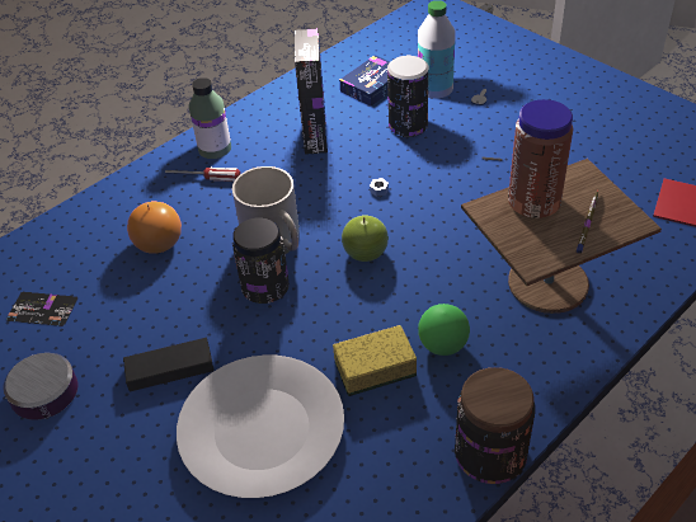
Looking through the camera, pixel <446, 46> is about 57.7 inches away.
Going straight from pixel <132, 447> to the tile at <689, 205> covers 34.2 inches.
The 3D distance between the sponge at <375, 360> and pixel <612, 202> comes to 14.7 inches.
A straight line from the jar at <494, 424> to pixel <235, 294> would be 18.1 inches long.
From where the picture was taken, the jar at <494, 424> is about 36.6 inches away.
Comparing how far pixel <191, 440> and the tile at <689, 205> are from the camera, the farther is the tile at <689, 205>.
